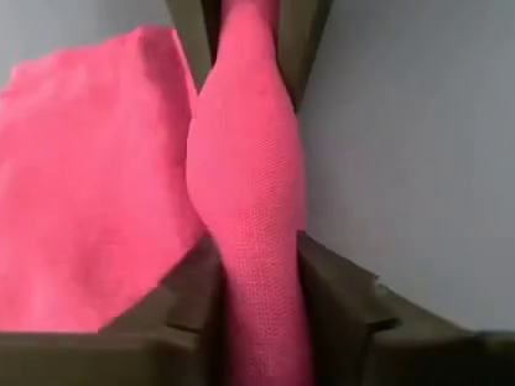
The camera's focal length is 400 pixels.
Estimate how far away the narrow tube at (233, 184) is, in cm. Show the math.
Actual span ≈ 2.8 cm
Edge pixels: (187, 186), (305, 181)
Span in the image = √((305 − 187)² + (186 − 181)²) = 118 px
Depth = focal length × actual span ÷ span in the image = 400 × 2.8 ÷ 118 = 9.5 cm
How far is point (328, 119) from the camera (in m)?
0.13
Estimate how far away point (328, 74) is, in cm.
13.1
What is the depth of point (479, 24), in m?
0.12
